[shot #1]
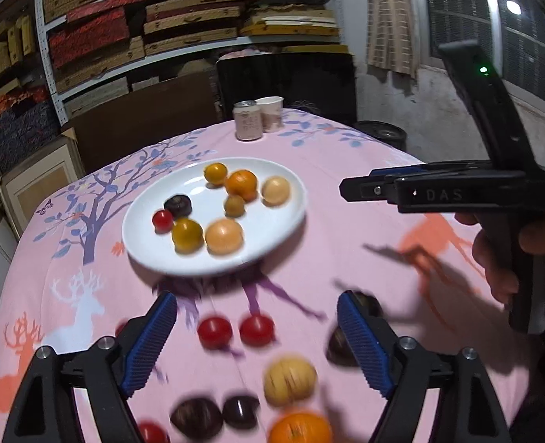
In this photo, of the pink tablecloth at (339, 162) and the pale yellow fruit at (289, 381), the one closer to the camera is the pale yellow fruit.
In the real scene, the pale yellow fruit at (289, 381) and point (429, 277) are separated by 19.7 centimetres, point to point.
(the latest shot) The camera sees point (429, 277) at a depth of 23.0 centimetres.
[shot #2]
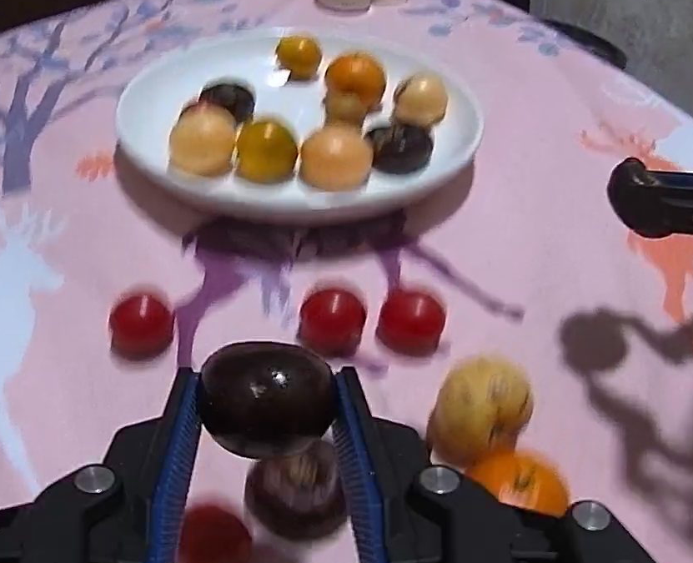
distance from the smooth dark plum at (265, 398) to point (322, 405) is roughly 1.3 centimetres
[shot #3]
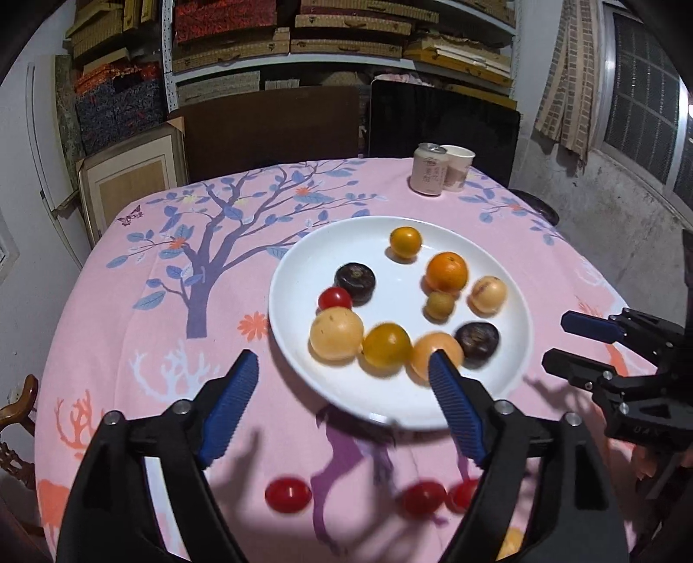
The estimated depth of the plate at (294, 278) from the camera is 25.8 centimetres.
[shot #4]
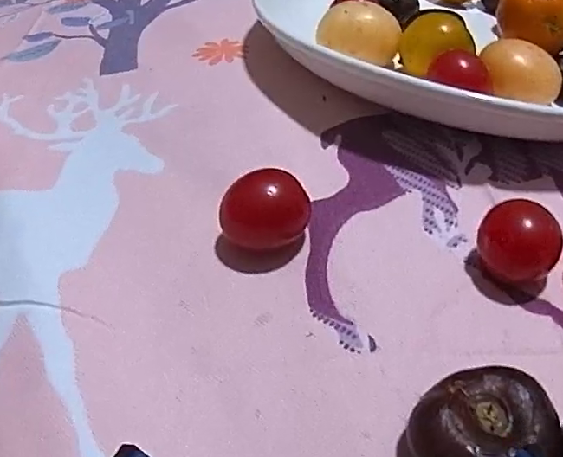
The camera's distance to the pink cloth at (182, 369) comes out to 15.6 centimetres.
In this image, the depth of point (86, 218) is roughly 20.6 centimetres.
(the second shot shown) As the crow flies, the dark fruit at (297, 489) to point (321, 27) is 50.0 centimetres.
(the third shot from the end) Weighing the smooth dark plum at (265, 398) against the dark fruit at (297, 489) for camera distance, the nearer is the smooth dark plum.
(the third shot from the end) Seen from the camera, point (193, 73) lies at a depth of 38.4 centimetres.
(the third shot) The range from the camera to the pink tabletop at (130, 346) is 20.5 centimetres.
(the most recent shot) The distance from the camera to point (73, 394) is 14.7 centimetres.
